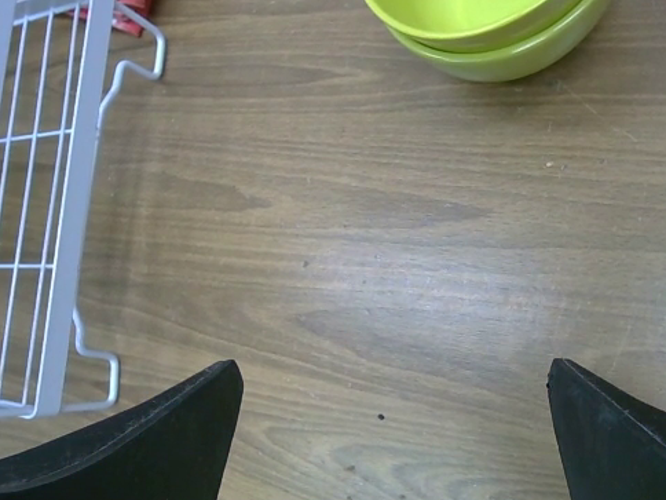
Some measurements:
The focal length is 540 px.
Which vertical edge of the frame is the closest one to the yellow bowl at (452, 10), left or right?
Answer: right
Hit the yellow bowl at (452, 10) from its left side, as seen in the image: would it move toward the picture's middle?
Answer: no
